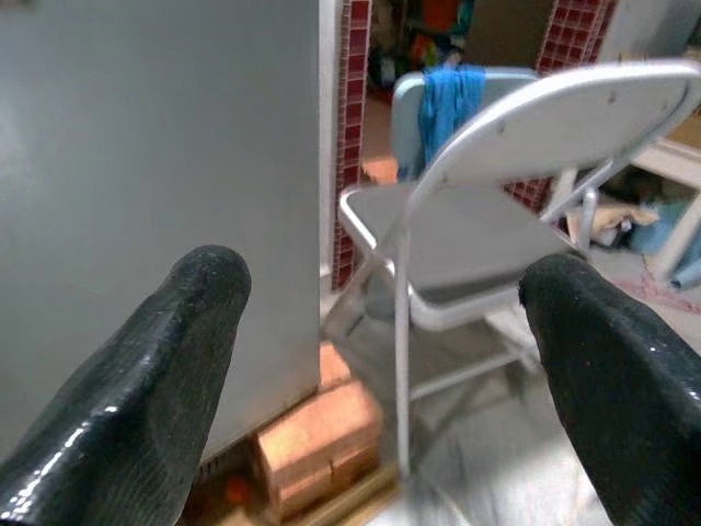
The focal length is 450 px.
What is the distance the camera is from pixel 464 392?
101.9 cm

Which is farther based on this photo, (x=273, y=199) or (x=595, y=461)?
(x=273, y=199)

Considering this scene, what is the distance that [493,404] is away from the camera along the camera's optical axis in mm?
999

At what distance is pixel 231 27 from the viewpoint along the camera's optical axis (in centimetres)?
37.5

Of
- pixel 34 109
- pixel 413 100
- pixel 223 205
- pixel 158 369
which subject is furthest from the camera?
pixel 413 100

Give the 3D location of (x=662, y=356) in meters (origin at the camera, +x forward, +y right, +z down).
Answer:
(0.064, 0.045, 0.014)

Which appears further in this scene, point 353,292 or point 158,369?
point 353,292

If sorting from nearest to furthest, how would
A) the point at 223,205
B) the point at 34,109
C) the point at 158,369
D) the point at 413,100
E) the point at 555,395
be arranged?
the point at 158,369, the point at 555,395, the point at 34,109, the point at 223,205, the point at 413,100

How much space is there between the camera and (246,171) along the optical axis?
456 mm

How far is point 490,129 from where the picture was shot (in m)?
0.478

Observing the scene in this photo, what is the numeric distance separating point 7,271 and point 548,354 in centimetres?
41.8

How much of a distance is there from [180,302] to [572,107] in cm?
54.4

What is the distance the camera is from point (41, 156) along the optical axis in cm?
33.3

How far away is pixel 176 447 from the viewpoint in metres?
0.067

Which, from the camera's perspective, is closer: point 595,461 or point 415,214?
point 595,461

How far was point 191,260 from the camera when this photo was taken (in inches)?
3.49

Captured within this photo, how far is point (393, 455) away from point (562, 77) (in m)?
0.703

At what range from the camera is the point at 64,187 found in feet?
1.162

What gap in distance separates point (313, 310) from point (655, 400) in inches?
23.66

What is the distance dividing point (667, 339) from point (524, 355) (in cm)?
114.6

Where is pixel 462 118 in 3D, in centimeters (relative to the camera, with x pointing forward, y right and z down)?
(89.7, 22.8, -28.4)

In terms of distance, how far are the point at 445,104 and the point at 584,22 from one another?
84.2cm

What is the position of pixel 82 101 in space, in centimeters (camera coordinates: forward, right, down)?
(33.2, -20.4, -11.9)
